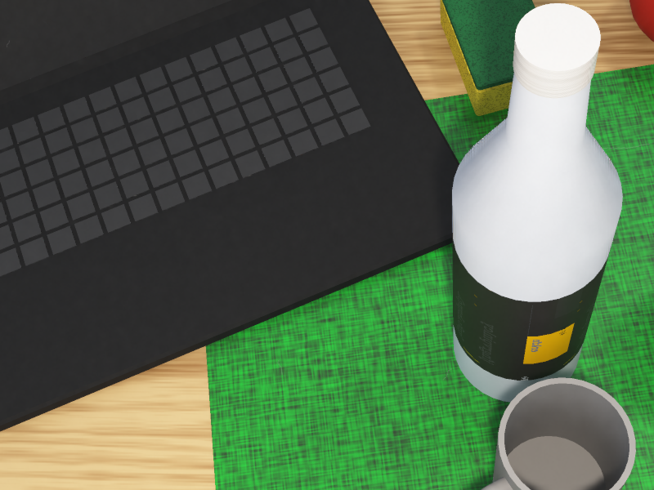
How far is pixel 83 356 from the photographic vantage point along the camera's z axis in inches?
26.25

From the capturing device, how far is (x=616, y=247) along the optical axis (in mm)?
674

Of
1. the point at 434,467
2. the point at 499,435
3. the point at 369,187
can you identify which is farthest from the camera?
the point at 369,187

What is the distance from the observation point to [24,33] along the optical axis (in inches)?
29.24

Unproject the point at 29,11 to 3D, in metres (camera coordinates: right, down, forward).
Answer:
(-0.203, -0.160, 0.737)

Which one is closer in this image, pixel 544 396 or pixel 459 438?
pixel 544 396

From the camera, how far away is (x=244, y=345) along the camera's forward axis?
2.202 feet

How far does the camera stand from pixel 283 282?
2.213 ft

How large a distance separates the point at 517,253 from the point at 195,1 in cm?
38.6

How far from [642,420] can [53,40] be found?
463mm

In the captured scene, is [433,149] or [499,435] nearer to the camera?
[499,435]

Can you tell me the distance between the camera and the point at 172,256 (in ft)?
2.269

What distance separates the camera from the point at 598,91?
72.7 centimetres

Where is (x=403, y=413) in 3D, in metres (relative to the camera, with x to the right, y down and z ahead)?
(0.045, 0.100, 0.641)

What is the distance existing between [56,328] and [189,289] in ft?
0.284

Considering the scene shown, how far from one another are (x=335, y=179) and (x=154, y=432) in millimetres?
198

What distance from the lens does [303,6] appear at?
771mm

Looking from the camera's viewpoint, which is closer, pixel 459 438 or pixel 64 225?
pixel 459 438

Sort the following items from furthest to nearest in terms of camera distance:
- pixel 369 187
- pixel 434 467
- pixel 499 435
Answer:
pixel 369 187 → pixel 434 467 → pixel 499 435

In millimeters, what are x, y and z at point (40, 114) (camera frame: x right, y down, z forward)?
(-200, -91, 752)

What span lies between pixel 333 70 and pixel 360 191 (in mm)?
98

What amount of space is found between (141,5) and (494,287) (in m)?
0.378

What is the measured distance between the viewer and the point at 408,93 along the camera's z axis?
0.728 meters
